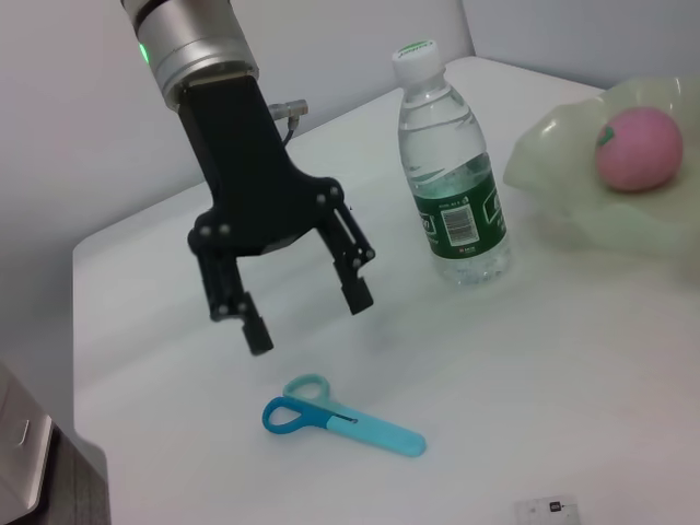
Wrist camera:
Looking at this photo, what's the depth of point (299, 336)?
20.7 inches.
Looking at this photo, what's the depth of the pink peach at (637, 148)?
19.7 inches.
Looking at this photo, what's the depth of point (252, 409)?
18.6 inches.
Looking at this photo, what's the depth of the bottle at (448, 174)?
17.8 inches.
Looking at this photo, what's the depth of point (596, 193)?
21.4 inches.
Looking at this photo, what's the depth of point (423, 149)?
17.6 inches.
